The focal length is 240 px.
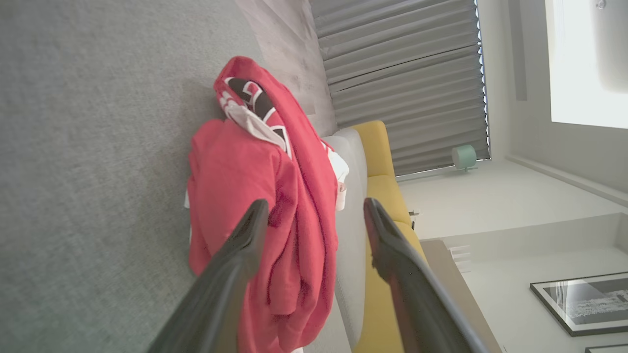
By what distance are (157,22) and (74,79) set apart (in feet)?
0.297

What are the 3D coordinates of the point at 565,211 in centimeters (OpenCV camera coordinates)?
(195.0, 18.6, 176.9)

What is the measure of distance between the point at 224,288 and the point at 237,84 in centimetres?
14.5

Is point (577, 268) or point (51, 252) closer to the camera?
point (51, 252)

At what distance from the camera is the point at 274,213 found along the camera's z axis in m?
0.145

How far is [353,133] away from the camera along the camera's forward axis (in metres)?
2.440

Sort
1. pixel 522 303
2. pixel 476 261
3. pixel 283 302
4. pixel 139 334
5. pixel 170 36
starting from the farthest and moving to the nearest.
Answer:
pixel 476 261
pixel 522 303
pixel 170 36
pixel 283 302
pixel 139 334

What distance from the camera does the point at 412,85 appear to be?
3.235 meters

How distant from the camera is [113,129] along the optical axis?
12.4 cm

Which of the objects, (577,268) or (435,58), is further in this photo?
(435,58)

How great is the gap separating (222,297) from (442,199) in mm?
2802

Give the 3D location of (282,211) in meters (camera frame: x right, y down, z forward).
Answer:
(-0.019, 0.015, 0.146)

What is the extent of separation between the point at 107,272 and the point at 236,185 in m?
0.072

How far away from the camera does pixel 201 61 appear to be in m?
0.210

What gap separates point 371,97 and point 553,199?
2334 mm

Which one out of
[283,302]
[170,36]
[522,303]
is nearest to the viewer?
[283,302]

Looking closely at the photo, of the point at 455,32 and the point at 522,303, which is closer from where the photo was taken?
the point at 522,303

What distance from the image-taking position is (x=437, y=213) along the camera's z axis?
2.272m

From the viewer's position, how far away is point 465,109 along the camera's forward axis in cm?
320.6

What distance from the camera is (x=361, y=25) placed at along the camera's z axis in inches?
122.92

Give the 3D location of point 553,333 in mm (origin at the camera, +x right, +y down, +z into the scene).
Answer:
(1319, 806, 1232)

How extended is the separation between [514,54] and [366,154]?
7.153ft

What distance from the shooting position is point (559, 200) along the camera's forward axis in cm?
192.6
